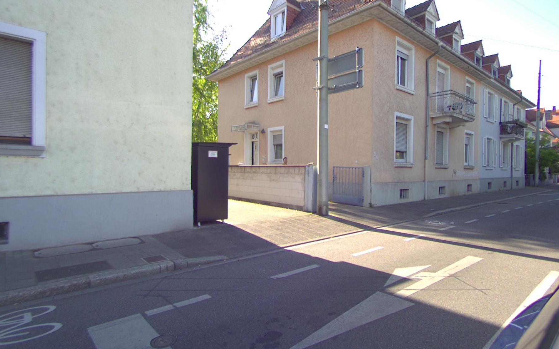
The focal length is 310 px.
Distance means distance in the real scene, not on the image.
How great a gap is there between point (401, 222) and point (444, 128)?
10.2 metres

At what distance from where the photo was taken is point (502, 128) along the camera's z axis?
23.8 metres

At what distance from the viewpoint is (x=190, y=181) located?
24.9ft

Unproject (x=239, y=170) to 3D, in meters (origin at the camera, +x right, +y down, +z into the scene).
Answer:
(-1.69, -0.17, 13.02)

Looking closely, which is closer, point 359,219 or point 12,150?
point 12,150

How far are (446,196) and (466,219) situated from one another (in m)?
7.31

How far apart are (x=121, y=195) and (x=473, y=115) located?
20648mm

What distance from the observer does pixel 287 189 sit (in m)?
10.8

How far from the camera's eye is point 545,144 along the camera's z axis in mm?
34583

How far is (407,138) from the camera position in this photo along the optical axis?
1449 cm

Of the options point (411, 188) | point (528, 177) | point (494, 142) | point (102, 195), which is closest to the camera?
point (102, 195)

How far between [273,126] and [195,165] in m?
9.49

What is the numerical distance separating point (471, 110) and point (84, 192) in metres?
20.7

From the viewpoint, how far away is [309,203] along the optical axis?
10.1 m

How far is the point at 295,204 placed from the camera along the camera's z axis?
34.5ft

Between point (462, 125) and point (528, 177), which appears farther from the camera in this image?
point (528, 177)

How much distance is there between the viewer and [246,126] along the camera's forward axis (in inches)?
662

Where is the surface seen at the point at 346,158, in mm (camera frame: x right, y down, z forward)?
(2785, -657, 13182)

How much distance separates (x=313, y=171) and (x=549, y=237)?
231 inches

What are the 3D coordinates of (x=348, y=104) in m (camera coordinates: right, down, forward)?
(2.88, -2.81, 13.03)

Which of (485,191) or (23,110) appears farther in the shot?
(485,191)

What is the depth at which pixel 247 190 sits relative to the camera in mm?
12599

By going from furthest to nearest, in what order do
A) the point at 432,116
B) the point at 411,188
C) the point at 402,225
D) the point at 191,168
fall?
the point at 432,116
the point at 411,188
the point at 402,225
the point at 191,168
